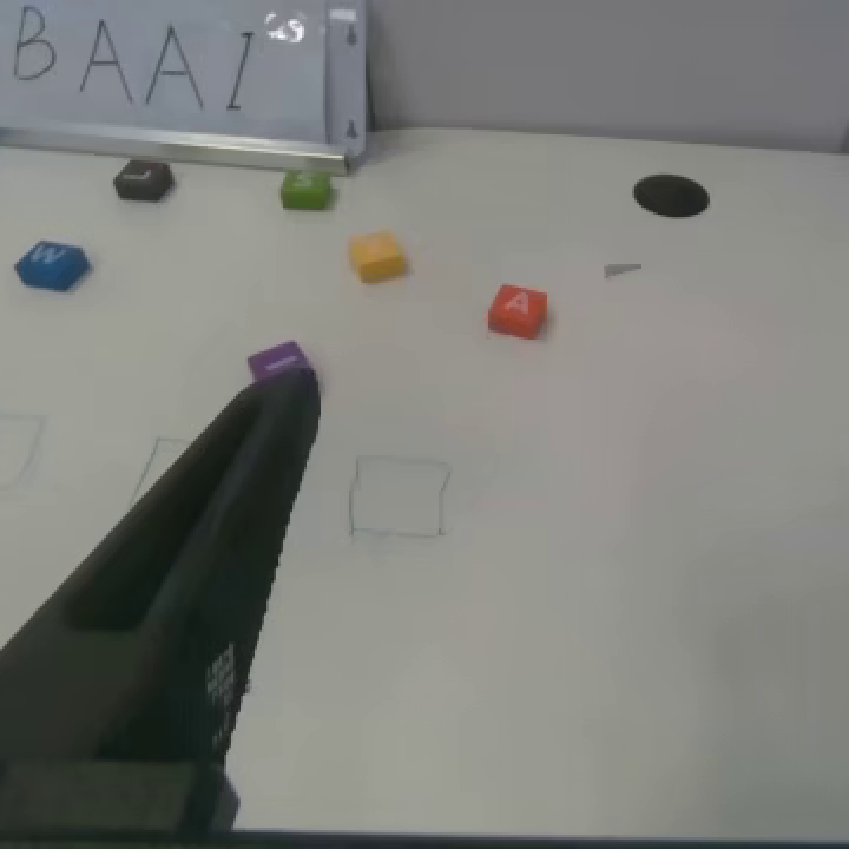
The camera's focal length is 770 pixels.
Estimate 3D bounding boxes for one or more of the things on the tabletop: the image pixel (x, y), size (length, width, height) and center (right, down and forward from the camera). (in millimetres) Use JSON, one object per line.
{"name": "red letter block", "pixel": [520, 312], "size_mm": [32, 30, 16], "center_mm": [60, -68, 483]}

